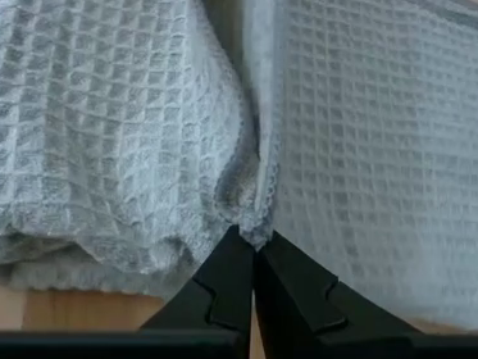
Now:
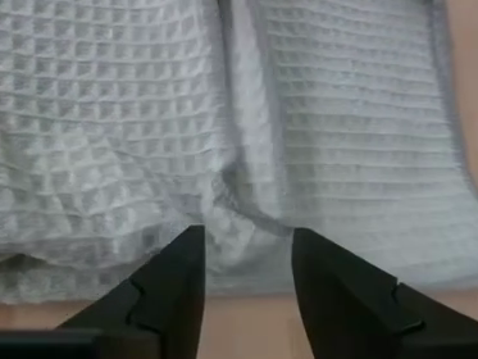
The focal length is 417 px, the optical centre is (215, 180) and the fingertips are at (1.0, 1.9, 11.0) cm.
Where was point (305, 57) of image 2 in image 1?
[419, 98]
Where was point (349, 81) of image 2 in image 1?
[459, 124]
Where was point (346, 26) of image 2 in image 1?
[457, 71]
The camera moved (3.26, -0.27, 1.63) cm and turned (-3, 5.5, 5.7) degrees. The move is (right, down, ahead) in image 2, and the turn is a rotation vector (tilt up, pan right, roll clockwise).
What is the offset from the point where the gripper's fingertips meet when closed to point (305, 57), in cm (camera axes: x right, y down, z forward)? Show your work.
Same point in image 1: (419, 98)
Lens distortion: small
Corrected for the turn = (419, 98) rotated by (3, -5.5, -5.7) degrees = (364, 61)
Shift in x = 364 - 305 = 59 px
Pixels from centre = 364 - 215 = 149 px
Depth = (focal length * move right - pixels from centre * move ahead) / shift = (417 * 3.26 - 149 * 1.63) / 59 = (1359.42 - 242.87) / 59 = 1116.55 / 59 = 18.9 cm
Right of the camera = (x - centre x) * depth / focal length = (305 - 215) * 18.9 / 417 = 4.1 cm
Down from the camera = (y - centre y) * depth / focal length = (57 - 180) * 18.9 / 417 = -5.6 cm
Offset = (right, down, depth) - fingertips = (4.1, -5.6, 18.9) - (1.0, 1.9, 11.0) = (3.1, -7.5, 7.9) cm
Is that point where the fingertips would close? no
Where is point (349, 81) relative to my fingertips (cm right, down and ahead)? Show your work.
Same point in image 1: (459, 124)
Lens distortion: small
Corrected for the turn = (459, 124) rotated by (3, -5.5, -5.7) degrees = (403, 84)
Shift in x = 403 - 349 = 54 px
Pixels from centre = 403 - 215 = 188 px
Depth = (focal length * move right - pixels from centre * move ahead) / shift = (417 * 3.26 - 188 * 1.63) / 54 = (1359.42 - 306.44) / 54 = 1052.98 / 54 = 19.5 cm
Right of the camera = (x - centre x) * depth / focal length = (349 - 215) * 19.5 / 417 = 6.3 cm
Down from the camera = (y - centre y) * depth / focal length = (81 - 180) * 19.5 / 417 = -4.6 cm
Offset = (right, down, depth) - fingertips = (6.3, -4.6, 19.5) - (1.0, 1.9, 11.0) = (5.3, -6.5, 8.5) cm
Is that point where the fingertips would close? no
